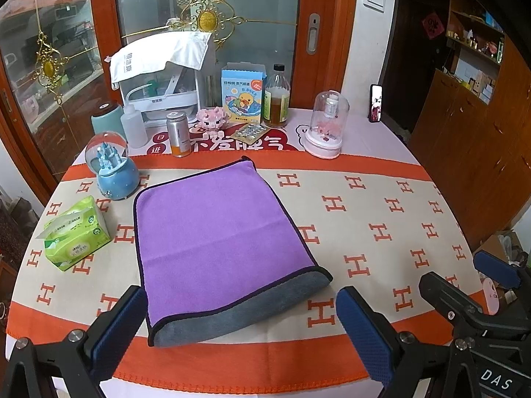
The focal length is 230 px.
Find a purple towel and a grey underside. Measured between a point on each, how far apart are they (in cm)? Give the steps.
Purple towel: at (229, 261), depth ≈ 37.5 cm
Grey underside: at (284, 296), depth ≈ 32.3 cm
Offset in the image plane ≈ 9.6 cm
Depth offset = 37.5 - 32.3 = 5.2 cm
Straight-line distance = √(offset in the image plane² + depth offset²) = √(9.6² + 5.2²) = 10.9 cm
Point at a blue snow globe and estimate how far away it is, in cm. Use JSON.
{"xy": [109, 161], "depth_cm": 40.6}
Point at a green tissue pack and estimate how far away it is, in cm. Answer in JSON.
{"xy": [78, 231], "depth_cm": 34.0}
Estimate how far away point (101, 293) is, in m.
0.33
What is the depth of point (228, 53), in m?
0.63
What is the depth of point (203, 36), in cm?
48.8
